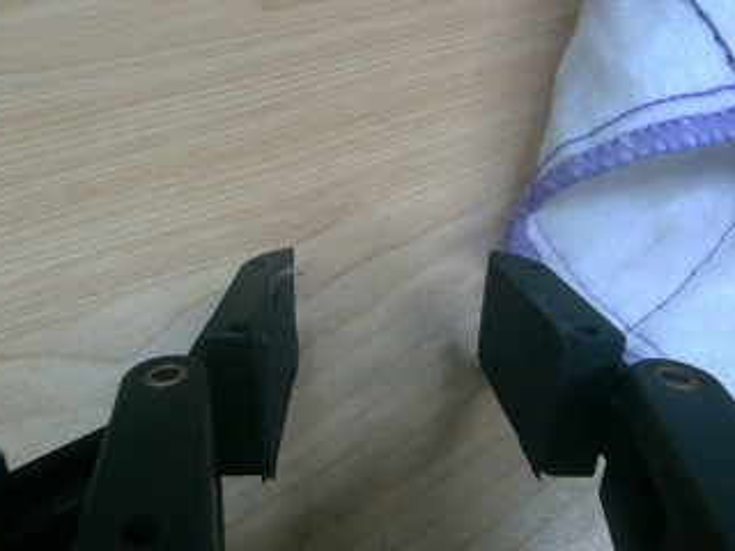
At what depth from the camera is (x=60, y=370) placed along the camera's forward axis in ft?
0.348

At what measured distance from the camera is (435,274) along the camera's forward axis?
0.123 meters

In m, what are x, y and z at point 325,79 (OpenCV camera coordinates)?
(-0.013, -0.061, 0.154)

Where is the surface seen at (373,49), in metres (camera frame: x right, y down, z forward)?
(0.002, -0.074, 0.162)

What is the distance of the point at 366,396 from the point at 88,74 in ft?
0.429

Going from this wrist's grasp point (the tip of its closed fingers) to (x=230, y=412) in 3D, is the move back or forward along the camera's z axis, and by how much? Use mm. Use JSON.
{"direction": "back", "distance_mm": 39}

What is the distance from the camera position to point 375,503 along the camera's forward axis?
0.098 meters

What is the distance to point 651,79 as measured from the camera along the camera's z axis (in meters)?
0.104

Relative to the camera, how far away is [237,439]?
7.4 cm

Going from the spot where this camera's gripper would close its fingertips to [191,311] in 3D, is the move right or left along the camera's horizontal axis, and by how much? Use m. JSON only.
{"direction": "left", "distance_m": 0.046}

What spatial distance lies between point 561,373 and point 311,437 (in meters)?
0.054

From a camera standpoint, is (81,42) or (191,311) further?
(81,42)

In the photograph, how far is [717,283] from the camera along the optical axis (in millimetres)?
120

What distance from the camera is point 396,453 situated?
10.2 centimetres

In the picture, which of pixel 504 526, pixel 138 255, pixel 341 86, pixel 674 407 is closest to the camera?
pixel 674 407

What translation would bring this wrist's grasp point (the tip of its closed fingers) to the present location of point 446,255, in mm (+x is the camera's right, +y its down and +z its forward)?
(15, -7, 14)

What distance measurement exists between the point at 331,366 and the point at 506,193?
0.067 m

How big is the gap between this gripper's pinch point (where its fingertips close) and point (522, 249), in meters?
0.033

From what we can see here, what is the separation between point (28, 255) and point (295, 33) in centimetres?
10.6

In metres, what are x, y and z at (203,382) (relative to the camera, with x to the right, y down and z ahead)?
(-0.022, 0.014, 0.066)

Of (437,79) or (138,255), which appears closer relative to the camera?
(138,255)

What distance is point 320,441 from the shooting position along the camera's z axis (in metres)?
0.103

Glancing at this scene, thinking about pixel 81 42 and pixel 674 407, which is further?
pixel 81 42

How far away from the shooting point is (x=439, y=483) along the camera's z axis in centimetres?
10.0

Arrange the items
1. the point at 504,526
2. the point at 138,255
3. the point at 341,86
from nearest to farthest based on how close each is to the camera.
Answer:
the point at 504,526, the point at 138,255, the point at 341,86

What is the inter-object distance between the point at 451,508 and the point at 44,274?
10.7 cm

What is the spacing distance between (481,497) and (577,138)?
0.077m
